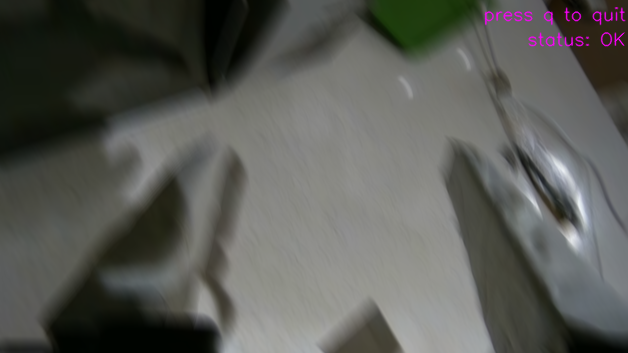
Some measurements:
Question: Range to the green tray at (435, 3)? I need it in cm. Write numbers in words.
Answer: forty-seven centimetres

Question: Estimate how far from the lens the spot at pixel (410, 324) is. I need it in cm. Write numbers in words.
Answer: thirty-two centimetres

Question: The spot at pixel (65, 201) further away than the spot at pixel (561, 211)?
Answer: nope

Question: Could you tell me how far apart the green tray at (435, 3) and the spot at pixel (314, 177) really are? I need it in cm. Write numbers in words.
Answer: thirty-one centimetres

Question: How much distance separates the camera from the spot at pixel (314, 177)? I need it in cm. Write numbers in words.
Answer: thirty-one centimetres

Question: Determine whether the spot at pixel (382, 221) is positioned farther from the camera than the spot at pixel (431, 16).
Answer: nope

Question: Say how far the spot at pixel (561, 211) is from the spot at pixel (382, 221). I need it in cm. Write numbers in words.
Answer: twenty-nine centimetres

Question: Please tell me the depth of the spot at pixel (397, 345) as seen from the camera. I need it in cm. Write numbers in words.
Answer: thirty-one centimetres

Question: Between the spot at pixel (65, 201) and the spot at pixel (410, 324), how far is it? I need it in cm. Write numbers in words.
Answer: twenty-nine centimetres

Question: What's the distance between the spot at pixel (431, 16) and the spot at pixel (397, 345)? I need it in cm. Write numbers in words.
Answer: thirty-eight centimetres

